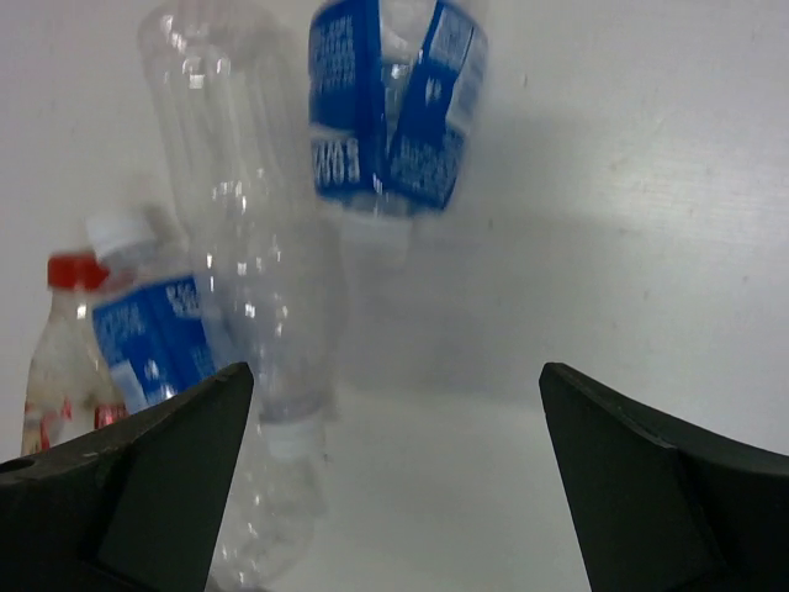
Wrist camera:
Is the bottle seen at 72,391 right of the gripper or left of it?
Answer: From what I can see, left.
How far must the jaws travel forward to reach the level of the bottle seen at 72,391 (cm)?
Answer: Approximately 6.7 centimeters.
